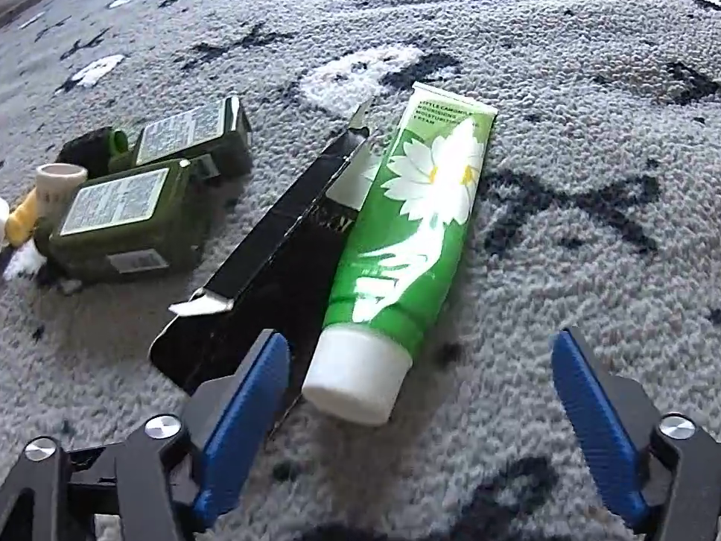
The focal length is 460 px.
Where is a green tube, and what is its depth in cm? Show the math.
Pixel: (398, 264)
Edge pixels: (349, 237), (453, 275)
Apparent size = √((453 − 349)² + (275 − 237)²) = 111 px
Real size ≈ 3.8 cm
Distance from the camera = focal length × real size / apparent size = 460 × 3.8 / 111 = 15.7 cm
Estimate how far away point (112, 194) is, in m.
0.175
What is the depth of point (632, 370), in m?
0.129
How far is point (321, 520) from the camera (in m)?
0.109
